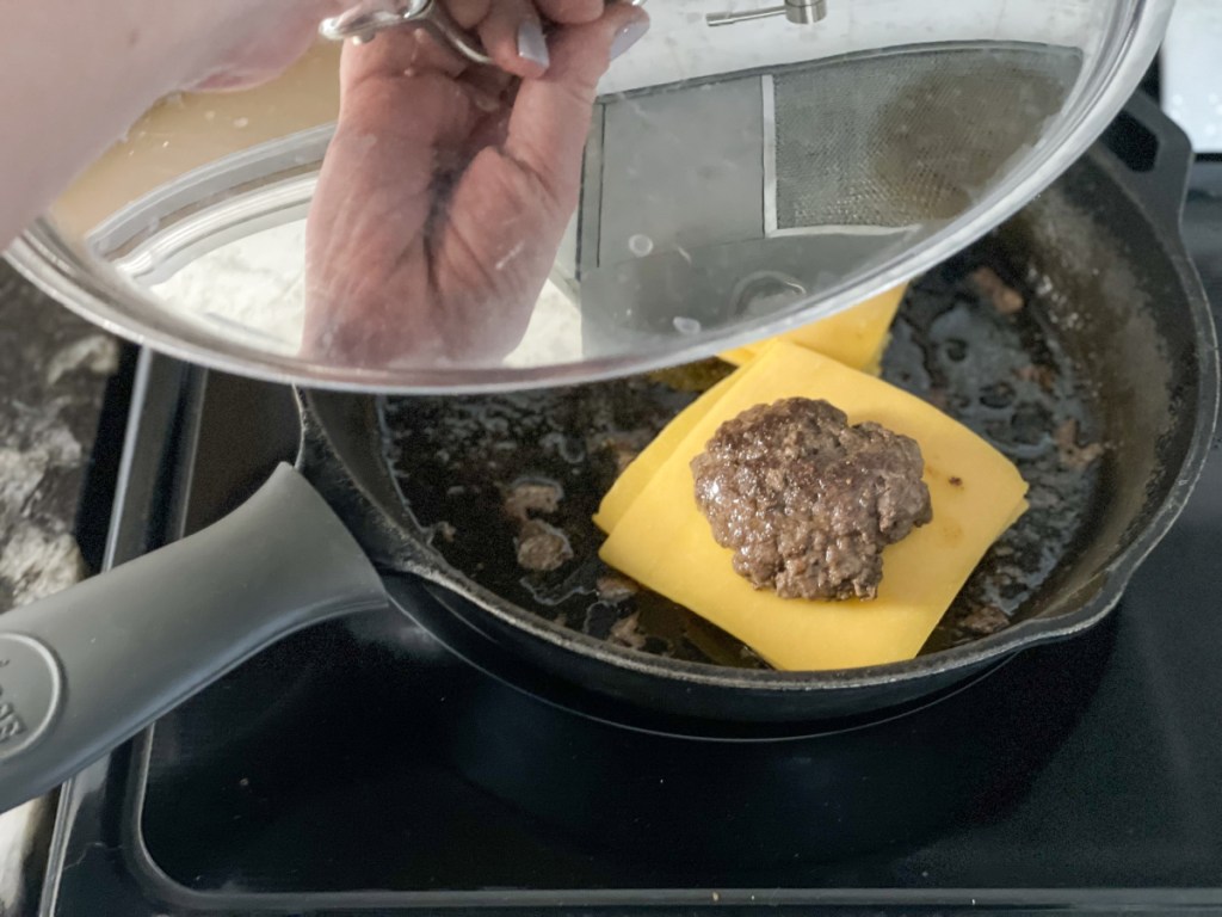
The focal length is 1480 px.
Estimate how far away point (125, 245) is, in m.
0.352
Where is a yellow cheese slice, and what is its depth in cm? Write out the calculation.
Location: (908, 566)
Endpoints: (600, 552), (1022, 504)
Apparent size = sqrt((1022 - 600)**2 + (552 - 504)**2) = 425 px
Physical size ~ 12.2 cm
Distance from the camera = focal length * physical size / apparent size = 1480 * 12.2 / 425 = 42.5 cm
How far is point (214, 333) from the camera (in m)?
0.348
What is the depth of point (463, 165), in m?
0.341
